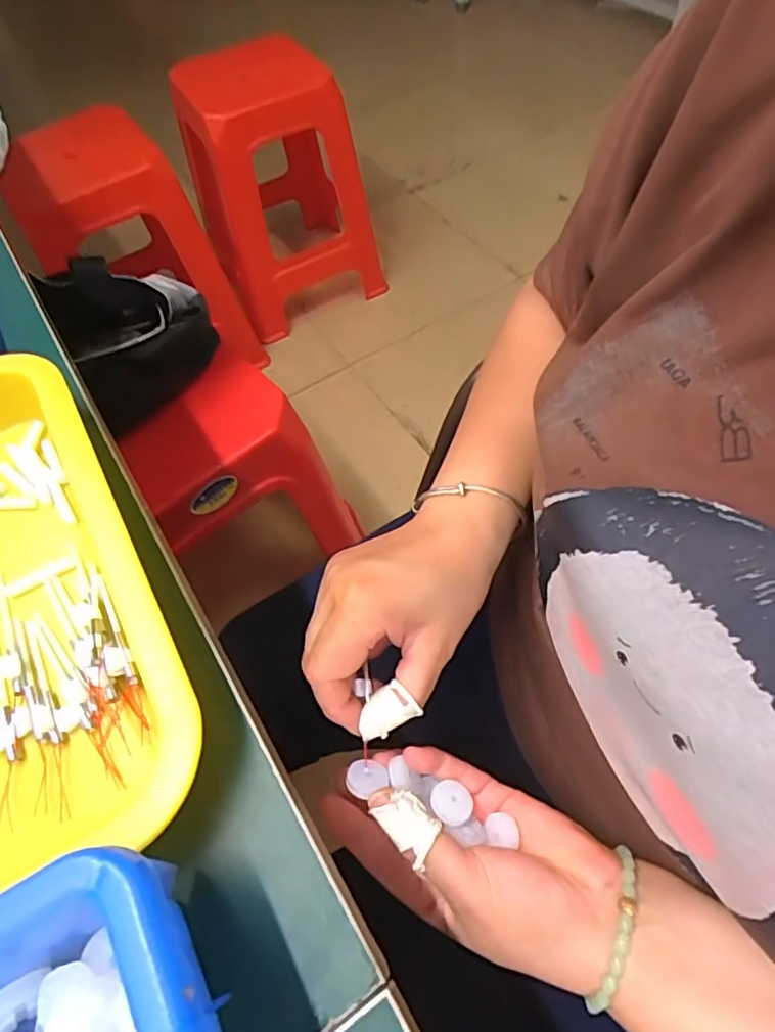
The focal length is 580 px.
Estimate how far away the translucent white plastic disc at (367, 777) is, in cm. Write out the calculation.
Endpoints: (344, 780), (389, 780)
Actual size ≈ 2.2 cm
Apparent size = 389 − 344 = 45 px
Depth = focal length × actual size ÷ apparent size = 580 × 2.2 ÷ 45 = 28.4 cm
